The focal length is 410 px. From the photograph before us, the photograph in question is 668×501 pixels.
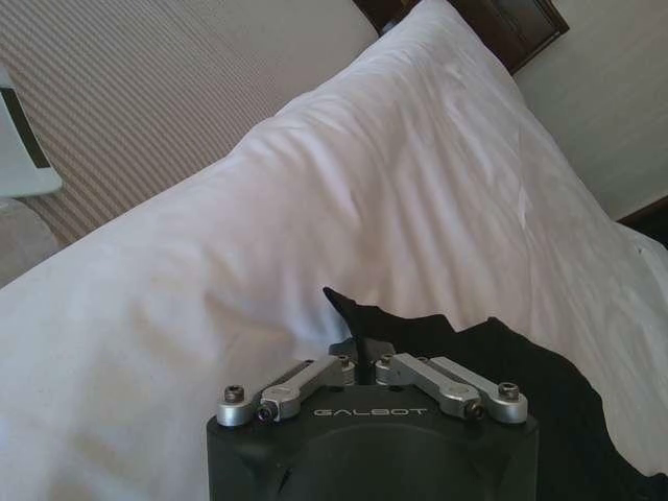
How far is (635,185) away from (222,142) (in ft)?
11.917

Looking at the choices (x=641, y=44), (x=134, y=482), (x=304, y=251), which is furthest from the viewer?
(x=641, y=44)

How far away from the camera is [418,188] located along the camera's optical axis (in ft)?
1.391

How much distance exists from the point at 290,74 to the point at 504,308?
1.869ft

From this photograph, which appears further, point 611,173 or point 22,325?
point 611,173

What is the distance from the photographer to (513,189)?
2.096 ft

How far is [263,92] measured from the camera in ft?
2.132

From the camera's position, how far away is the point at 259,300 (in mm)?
209

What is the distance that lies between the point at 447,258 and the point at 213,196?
0.226 meters

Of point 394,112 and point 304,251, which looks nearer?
point 304,251

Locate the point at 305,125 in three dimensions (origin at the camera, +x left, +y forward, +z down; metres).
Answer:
(0.028, 0.372, -0.118)

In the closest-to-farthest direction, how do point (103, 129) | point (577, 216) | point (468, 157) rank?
point (103, 129), point (468, 157), point (577, 216)

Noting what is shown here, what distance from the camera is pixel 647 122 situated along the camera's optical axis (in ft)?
9.595

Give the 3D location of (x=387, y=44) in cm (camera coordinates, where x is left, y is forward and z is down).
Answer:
(-10.5, 83.8, -43.4)

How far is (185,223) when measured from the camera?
0.226 m

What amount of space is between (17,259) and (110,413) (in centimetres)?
17.2

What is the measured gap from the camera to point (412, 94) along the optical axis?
569 mm

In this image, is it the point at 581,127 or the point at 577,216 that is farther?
the point at 581,127

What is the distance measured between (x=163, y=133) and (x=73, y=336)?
0.360 meters

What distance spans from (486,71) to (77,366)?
1.163 metres

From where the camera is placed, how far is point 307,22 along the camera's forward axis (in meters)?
0.910

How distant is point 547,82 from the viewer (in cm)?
298.0

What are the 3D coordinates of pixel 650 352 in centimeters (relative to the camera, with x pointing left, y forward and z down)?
(-55.7, 72.3, 17.0)
